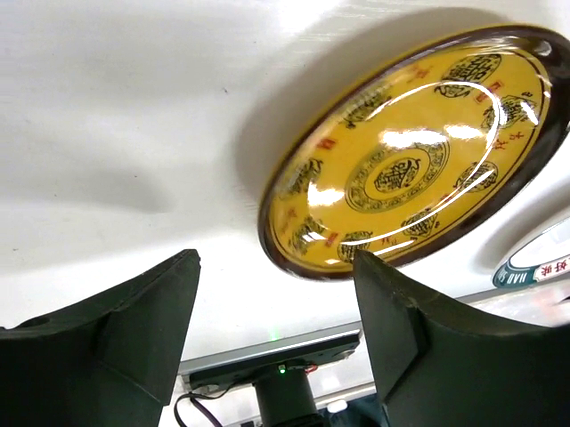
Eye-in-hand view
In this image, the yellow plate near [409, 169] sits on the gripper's right.
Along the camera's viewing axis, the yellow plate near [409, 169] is 7 inches out.
